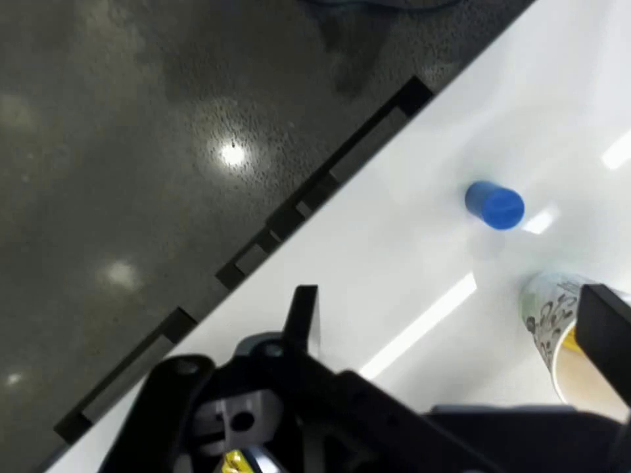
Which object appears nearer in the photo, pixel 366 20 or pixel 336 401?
pixel 336 401

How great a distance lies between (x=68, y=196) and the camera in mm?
1341

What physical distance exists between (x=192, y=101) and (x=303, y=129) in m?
0.287

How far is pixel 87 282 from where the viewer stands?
138.7cm

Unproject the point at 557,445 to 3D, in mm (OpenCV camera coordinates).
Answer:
(43, 37, 82)

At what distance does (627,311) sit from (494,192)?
0.681ft

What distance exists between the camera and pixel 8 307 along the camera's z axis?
4.682ft

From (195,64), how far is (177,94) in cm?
8.8

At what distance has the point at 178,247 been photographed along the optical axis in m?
1.337

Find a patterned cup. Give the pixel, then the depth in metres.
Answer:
[552, 315], 0.309 metres

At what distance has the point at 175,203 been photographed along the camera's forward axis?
131.4 centimetres

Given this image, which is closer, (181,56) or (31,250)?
(181,56)

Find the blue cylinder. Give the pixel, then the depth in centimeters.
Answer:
(495, 205), 32.0 centimeters

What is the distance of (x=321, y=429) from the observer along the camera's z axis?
0.306 ft

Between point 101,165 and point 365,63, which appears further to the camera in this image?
point 101,165

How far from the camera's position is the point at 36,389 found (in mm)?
1476

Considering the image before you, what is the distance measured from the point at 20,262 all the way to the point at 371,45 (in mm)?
1100

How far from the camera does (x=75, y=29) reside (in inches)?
49.10

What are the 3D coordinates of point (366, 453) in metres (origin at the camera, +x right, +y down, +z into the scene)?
(0.009, 0.036, 0.080)
